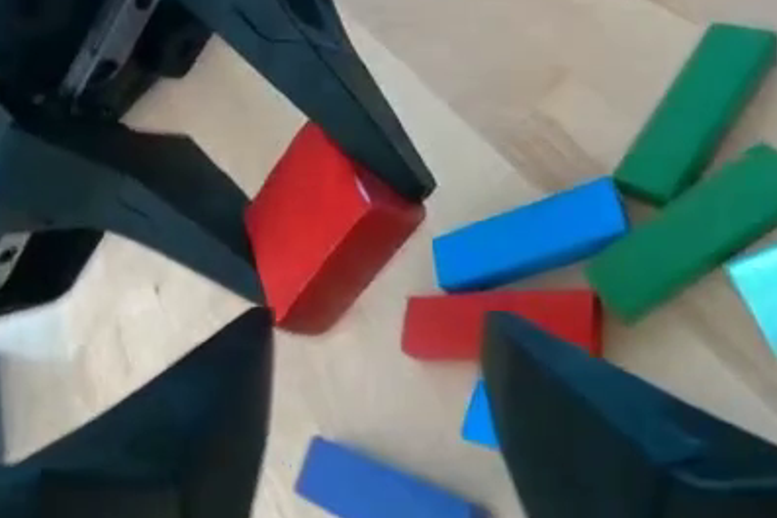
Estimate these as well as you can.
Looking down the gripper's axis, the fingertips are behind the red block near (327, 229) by 1.1 centimeters.
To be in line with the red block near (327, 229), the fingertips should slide 1.0 centimeters left.
